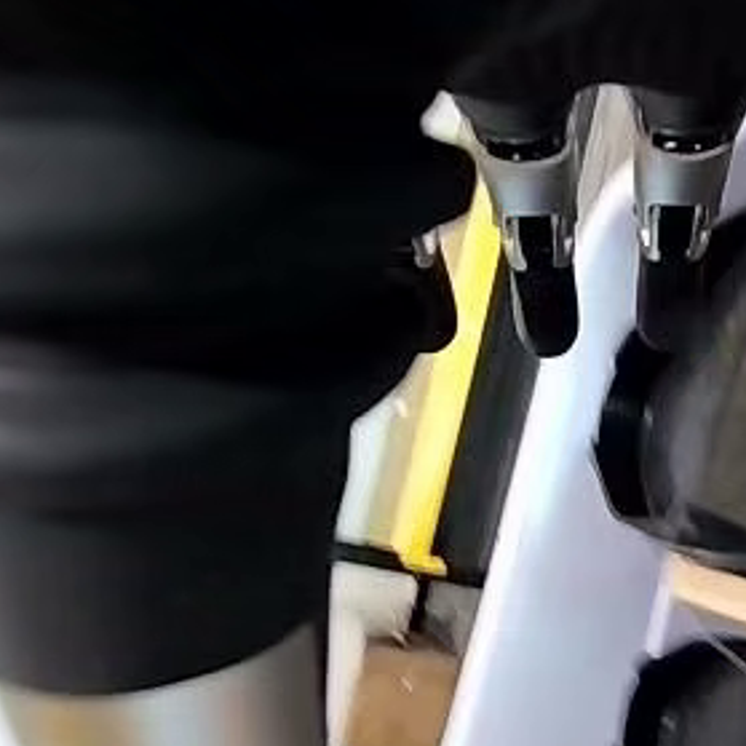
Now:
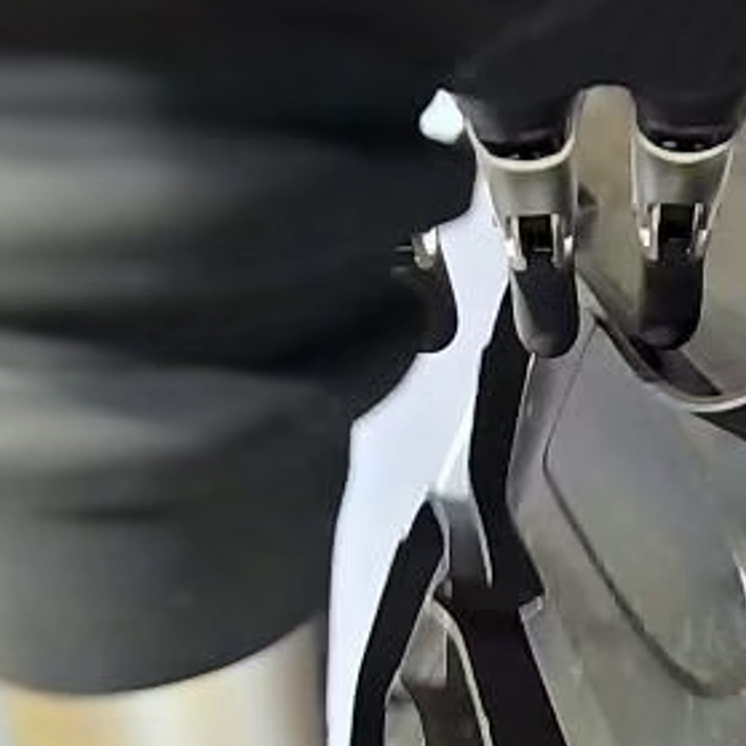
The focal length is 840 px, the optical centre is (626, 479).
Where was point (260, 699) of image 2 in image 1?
on the gripper
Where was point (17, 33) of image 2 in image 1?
on the gripper
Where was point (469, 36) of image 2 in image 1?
on the gripper
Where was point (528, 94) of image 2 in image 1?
on the gripper
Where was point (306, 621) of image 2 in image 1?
on the gripper
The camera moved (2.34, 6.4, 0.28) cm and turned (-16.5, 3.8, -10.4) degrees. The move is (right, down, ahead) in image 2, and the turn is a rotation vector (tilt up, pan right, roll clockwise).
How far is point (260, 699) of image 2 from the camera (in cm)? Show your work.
Same point in image 1: it moves with the camera, so can't triangulate
Depth by eye ≈ 6.2 cm
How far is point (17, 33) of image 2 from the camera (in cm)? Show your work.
Same point in image 1: it moves with the camera, so can't triangulate
Depth by eye ≈ 4.1 cm
